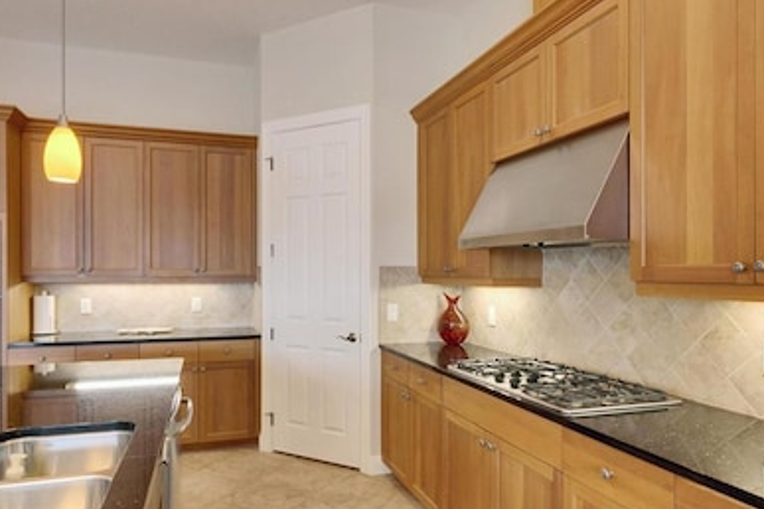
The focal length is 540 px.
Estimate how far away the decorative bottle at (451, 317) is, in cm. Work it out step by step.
Edge pixels: (458, 295), (450, 346)
Actual size ≈ 34.1 cm
Size in the image = √((458 − 450)² + (346 − 295)²) = 52 px
Distance from the camera = focal length × actual size ÷ size in the image = 540 × 34.1 ÷ 52 = 354.1 cm
